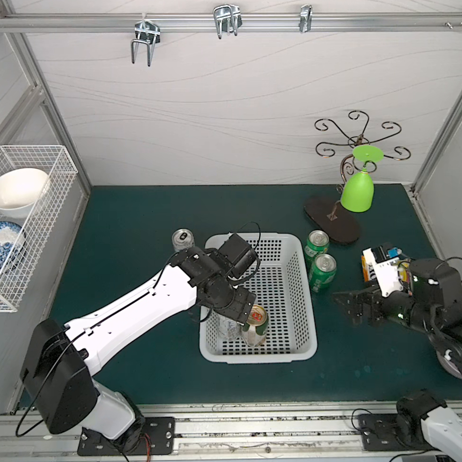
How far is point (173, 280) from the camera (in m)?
0.527
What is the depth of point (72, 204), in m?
1.209
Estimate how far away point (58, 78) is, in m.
0.948
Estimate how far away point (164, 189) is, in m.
1.221
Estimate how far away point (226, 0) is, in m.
0.798
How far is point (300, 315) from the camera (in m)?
0.862
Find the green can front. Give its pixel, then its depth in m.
(324, 266), 0.910 m
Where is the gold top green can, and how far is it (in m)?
(257, 321), 0.801 m
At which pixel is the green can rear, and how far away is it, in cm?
(318, 242), 96.0 cm
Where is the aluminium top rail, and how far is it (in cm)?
(460, 20), 81.9 cm
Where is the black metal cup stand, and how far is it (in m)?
(339, 221), 1.139 m
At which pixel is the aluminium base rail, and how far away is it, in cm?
(205, 432), 76.2 cm
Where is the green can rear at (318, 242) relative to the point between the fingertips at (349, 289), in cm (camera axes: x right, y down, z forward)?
-1.4, -8.4, 23.1
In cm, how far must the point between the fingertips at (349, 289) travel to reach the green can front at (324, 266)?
18.3
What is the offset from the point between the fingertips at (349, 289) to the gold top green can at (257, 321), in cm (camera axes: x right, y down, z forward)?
-19.0, 8.8, 7.2
